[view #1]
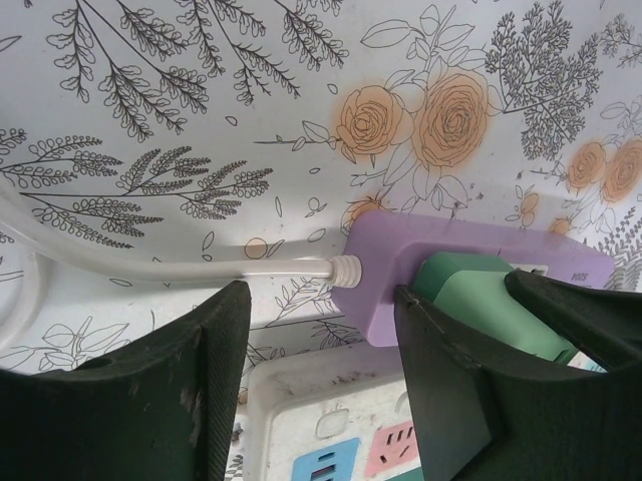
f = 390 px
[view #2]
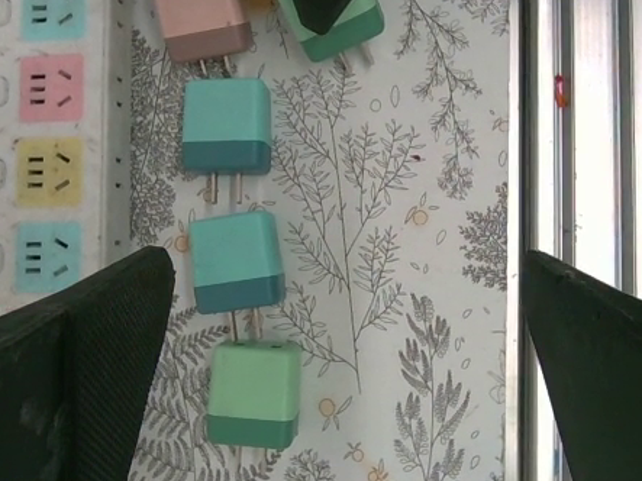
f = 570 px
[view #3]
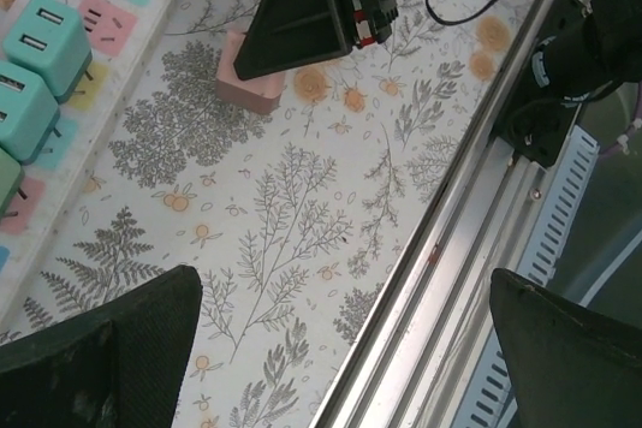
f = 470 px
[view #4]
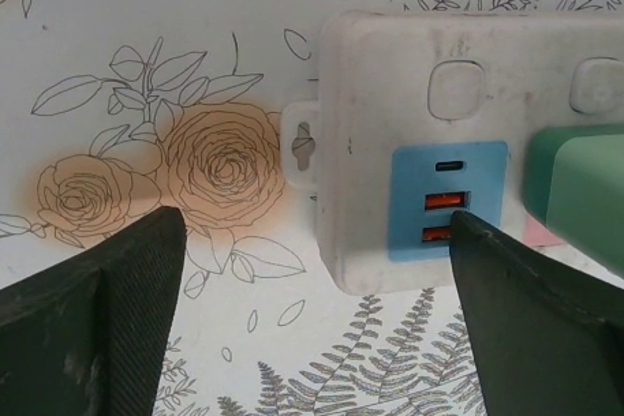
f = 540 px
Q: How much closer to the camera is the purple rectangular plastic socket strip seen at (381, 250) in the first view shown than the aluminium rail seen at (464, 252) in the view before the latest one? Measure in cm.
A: 25.3
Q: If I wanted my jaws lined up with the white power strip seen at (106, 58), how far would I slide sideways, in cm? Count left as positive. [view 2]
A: +12.0
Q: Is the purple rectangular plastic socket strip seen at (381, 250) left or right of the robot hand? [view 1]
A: right
